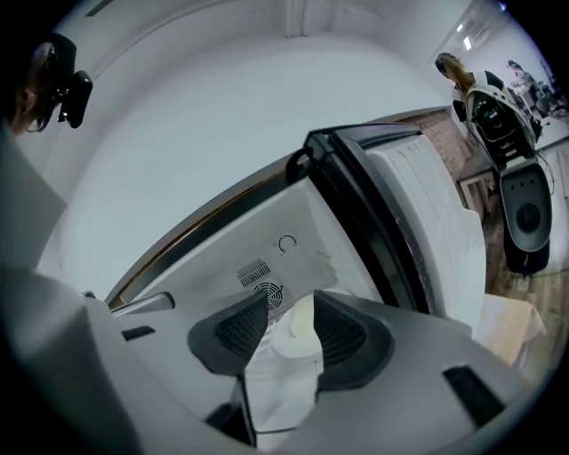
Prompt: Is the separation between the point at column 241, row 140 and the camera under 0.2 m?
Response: No.

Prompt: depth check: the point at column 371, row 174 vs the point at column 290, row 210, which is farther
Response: The point at column 290, row 210.

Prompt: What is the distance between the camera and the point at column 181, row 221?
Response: 0.43 m.

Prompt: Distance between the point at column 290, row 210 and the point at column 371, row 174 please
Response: 0.10 m.

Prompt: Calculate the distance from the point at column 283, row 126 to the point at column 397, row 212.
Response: 0.57 m.

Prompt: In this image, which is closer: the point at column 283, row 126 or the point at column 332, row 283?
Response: The point at column 332, row 283.

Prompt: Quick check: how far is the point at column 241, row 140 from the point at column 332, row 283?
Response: 0.60 m.

